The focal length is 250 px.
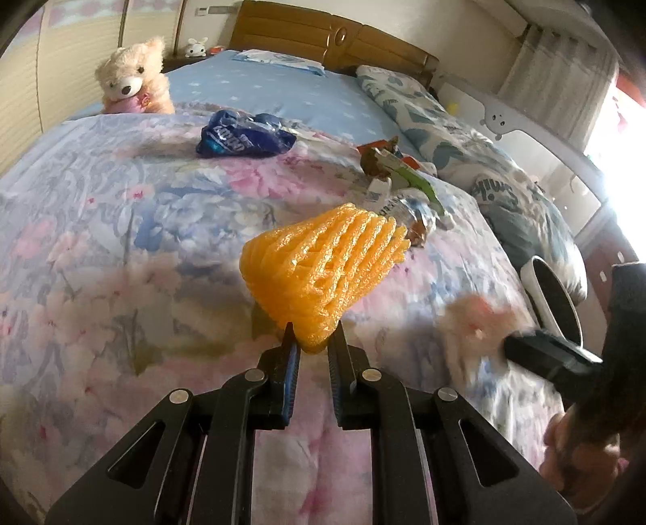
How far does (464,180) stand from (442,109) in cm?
128.5

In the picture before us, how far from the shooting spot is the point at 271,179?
0.799 feet

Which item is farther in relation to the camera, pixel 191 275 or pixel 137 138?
pixel 137 138

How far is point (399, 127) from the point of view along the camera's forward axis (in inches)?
35.40

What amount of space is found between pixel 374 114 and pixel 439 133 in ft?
1.18

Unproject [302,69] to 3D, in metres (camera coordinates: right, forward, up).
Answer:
(-0.057, 1.318, 1.337)

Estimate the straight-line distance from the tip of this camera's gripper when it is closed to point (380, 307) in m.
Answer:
0.07

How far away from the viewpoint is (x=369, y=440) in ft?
0.37

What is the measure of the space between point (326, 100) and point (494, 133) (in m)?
1.04

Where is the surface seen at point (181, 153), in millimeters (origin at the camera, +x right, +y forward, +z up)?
(-148, 236, 127)

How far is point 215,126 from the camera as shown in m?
0.21

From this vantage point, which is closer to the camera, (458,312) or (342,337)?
(342,337)

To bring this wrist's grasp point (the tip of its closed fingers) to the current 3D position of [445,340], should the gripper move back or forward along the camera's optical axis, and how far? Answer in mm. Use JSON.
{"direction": "forward", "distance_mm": 42}

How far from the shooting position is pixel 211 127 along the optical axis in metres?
0.21

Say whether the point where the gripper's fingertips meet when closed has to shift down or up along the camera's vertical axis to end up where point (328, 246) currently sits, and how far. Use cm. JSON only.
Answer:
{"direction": "up", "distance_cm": 4.2}

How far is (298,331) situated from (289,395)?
0.03 metres

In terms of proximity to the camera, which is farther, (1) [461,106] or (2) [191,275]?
(1) [461,106]

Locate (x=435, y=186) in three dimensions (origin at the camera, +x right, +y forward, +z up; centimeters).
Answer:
(20.8, 36.6, 13.2)

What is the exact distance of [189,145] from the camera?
0.828 feet

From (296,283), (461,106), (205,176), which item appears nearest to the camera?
(296,283)

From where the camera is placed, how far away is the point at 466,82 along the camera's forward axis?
3.985ft

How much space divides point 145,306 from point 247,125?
0.662ft

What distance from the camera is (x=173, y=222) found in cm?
17.4

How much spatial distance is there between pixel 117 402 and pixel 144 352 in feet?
0.12

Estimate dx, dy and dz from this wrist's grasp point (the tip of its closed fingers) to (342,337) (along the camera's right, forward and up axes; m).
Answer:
(0.013, -0.030, 0.005)

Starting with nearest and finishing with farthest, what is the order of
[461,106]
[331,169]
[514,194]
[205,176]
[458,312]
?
[458,312], [205,176], [331,169], [514,194], [461,106]

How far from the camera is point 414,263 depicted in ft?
0.72
